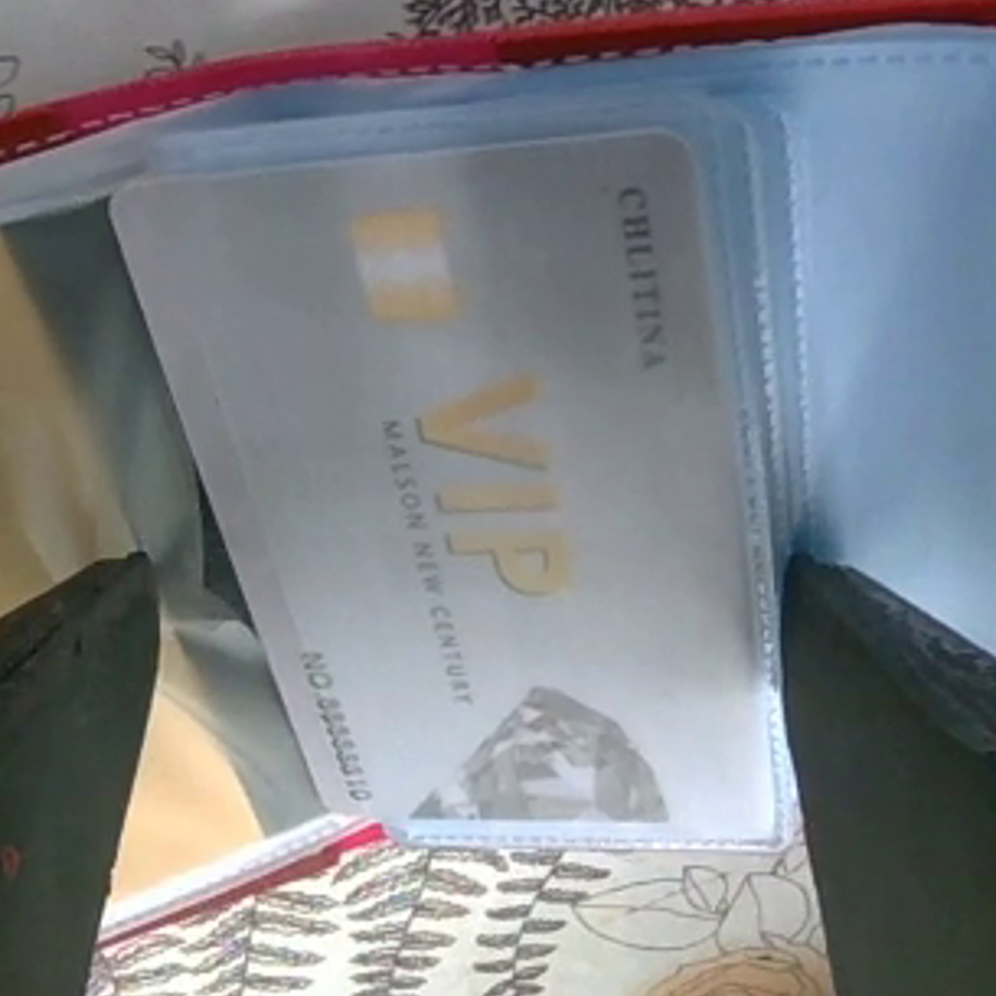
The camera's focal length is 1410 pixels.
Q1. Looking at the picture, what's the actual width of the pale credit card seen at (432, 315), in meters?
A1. It's about 0.05 m across.

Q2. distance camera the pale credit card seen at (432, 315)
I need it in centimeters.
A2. Around 13 cm.

